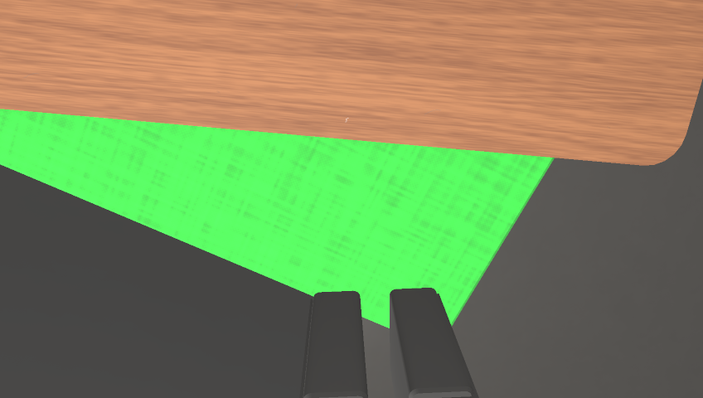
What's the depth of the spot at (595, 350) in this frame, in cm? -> 128.3cm
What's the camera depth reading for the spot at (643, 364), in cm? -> 129.8cm
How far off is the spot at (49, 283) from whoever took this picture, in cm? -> 45.0cm
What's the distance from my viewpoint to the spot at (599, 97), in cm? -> 21.4cm
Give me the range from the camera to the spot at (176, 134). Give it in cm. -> 21.8cm
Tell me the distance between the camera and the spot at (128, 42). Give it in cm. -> 20.5cm
